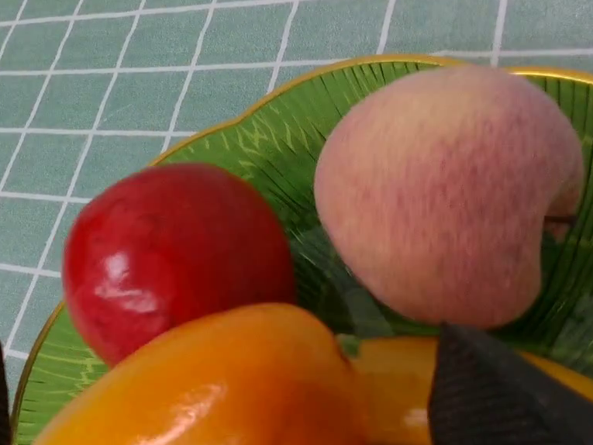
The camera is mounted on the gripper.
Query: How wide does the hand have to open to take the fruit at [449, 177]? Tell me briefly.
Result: The fruit at [449, 177]: about 7.3 cm.
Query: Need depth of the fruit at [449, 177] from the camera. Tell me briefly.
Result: Depth: 19.7 cm.
